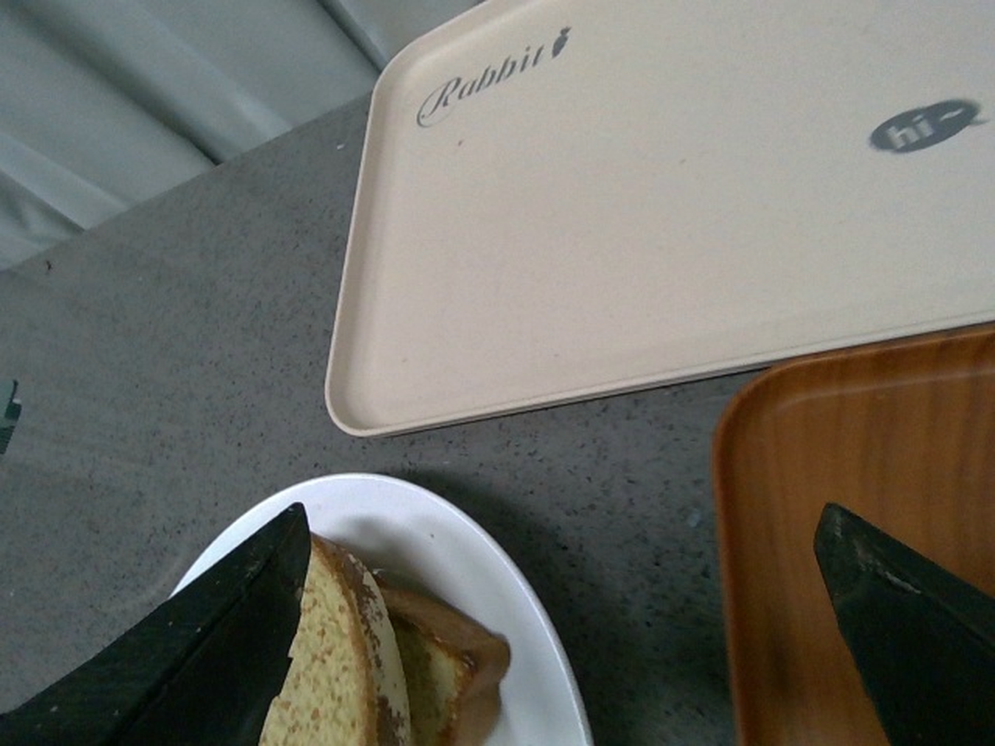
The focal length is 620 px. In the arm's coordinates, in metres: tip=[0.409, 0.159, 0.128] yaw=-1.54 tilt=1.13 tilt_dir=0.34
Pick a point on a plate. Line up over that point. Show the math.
Plate: pixel (398, 527)
Where the gripper would land: (721, 614)
Gap right in the picture ≈ -0.111 m
Gap up in the picture ≈ 0.037 m
Picture right, in the arm's axes = (cos(yaw), sin(yaw)) = (cos(-1.54), sin(-1.54)) = (0.031, -1.000)
Picture up, in the arm's axes = (-sin(yaw), cos(yaw)) = (1.000, 0.031)
Move = gap right * picture right + gap up * picture up = -0.111 * (0.031, -1.000) + 0.037 * (1.000, 0.031) = (0.034, 0.112) m
Target = tip + move = (0.409, 0.159) + (0.034, 0.112) = (0.443, 0.271) m
Distance to move = sqrt(0.034^2 + 0.112^2) = 0.117 m
Lined up before moving (within 0.02 m)? 0.117 >= 0.02, so no
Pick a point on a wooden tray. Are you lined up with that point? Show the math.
Wooden tray: pixel (876, 428)
Where the gripper would land: (721, 614)
Gap right in the picture ≈ 0.054 m
Gap up in the picture ≈ 0.052 m
Picture right, in the arm's axes = (cos(yaw), sin(yaw)) = (cos(-1.54), sin(-1.54)) = (0.031, -1.000)
Picture up, in the arm's axes = (-sin(yaw), cos(yaw)) = (1.000, 0.031)
Move = gap right * picture right + gap up * picture up = 0.054 * (0.031, -1.000) + 0.052 * (1.000, 0.031) = (0.054, -0.052) m
Target = tip + move = (0.409, 0.159) + (0.054, -0.052) = (0.463, 0.107) m
Distance to move = sqrt(0.054^2 + (-0.052)^2) = 0.075 m
Lined up (within 0.02 m)? 0.075 >= 0.02, so no
